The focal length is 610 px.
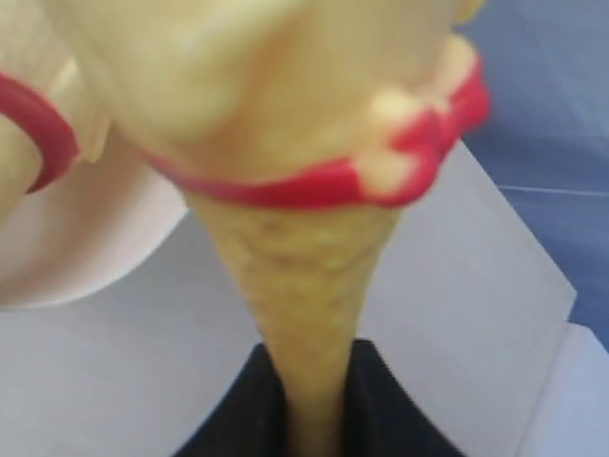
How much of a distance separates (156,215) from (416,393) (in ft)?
1.173

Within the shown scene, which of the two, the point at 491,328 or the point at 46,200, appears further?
the point at 491,328

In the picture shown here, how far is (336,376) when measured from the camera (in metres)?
0.098

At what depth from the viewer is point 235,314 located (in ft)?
1.270

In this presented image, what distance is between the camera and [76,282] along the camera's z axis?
186mm

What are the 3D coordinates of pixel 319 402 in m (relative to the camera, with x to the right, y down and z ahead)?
(0.002, 0.028, 0.099)

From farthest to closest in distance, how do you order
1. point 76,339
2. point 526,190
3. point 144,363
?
point 526,190, point 144,363, point 76,339

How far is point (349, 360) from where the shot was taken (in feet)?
0.344

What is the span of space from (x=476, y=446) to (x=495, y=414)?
0.036 meters

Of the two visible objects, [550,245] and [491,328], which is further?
[550,245]

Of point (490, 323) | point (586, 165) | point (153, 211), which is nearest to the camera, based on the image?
point (153, 211)

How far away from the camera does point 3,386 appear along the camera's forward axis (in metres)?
0.307

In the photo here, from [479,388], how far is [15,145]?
0.490m

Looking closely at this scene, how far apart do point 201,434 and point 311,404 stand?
0.069ft

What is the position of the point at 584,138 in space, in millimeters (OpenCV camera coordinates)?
(273, -88, 594)

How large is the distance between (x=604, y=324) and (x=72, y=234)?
2.874 feet

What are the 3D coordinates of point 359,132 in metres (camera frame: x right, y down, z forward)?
(0.006, -0.011, 0.068)

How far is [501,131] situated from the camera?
0.647 meters

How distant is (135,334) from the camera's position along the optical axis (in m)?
0.347

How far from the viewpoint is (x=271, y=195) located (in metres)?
0.073

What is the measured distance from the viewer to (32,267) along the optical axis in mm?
207

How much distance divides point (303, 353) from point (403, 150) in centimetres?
3.9

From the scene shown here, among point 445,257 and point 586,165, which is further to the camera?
point 586,165
